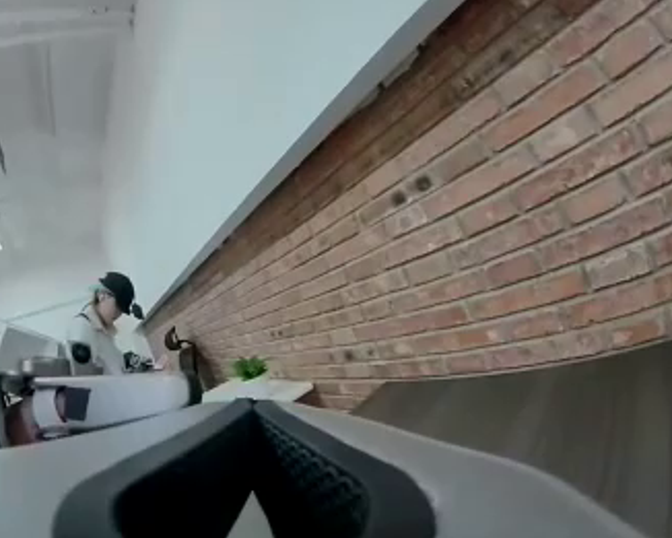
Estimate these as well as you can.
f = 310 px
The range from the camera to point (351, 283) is 902 mm.
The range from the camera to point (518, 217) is 568 mm.
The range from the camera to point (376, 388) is 944 mm.
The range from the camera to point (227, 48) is 747 mm.
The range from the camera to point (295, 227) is 991 mm.
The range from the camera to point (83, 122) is 1869 mm.
